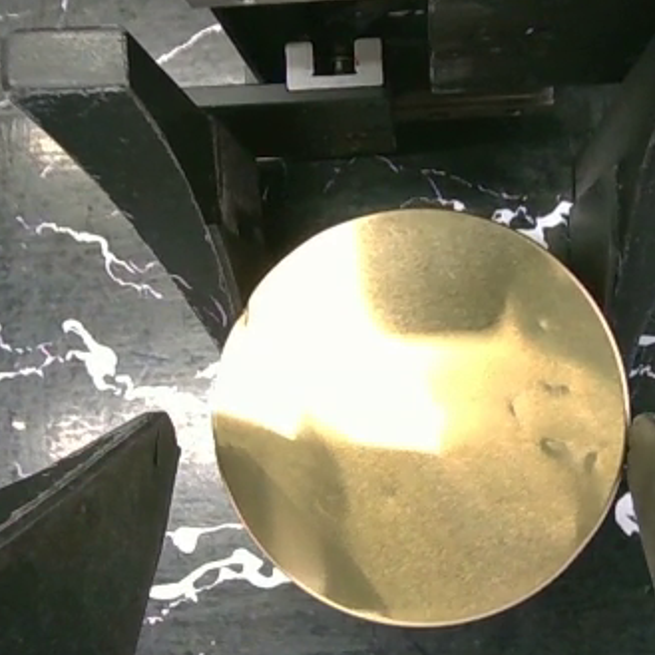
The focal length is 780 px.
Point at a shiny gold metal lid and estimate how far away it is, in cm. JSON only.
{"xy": [421, 391], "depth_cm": 15.1}
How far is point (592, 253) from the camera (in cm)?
18.5
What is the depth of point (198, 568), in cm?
22.0
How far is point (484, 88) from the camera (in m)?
0.161
